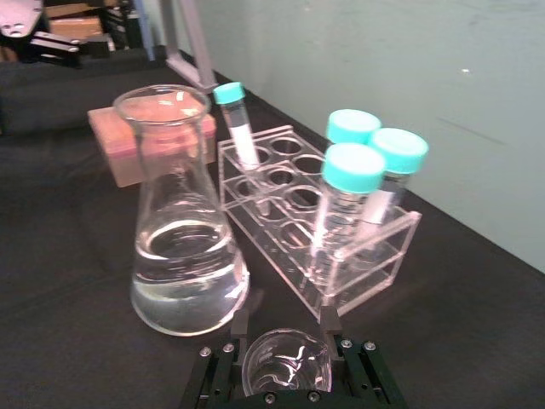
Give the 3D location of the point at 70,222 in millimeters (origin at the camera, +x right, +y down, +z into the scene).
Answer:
(-185, 16, 307)

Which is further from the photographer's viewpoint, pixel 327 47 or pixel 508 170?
pixel 327 47

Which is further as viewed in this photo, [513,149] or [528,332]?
[513,149]

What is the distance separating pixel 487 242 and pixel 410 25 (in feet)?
1.440

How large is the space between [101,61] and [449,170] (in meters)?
0.692

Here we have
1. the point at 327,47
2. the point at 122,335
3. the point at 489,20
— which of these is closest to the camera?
the point at 122,335

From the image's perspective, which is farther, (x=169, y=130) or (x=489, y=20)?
(x=489, y=20)

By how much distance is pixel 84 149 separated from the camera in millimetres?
405

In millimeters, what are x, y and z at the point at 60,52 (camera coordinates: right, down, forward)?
(-179, -130, 282)

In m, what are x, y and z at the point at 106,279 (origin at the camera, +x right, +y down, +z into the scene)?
(-0.129, 0.058, 0.261)

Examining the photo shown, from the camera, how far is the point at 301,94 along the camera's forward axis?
87.0cm

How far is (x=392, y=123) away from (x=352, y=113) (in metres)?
0.496

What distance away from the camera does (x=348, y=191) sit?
0.184 m

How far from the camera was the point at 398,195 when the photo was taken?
0.708 feet

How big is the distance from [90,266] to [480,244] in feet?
1.142

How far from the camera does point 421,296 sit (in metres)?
0.267

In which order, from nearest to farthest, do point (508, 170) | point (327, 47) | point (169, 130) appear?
point (169, 130), point (508, 170), point (327, 47)

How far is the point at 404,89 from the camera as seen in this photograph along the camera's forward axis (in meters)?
0.632

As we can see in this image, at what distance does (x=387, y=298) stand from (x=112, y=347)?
0.202 m

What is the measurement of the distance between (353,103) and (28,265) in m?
0.667

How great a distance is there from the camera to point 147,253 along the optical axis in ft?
0.648

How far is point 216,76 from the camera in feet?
2.020

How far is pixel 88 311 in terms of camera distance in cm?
23.9
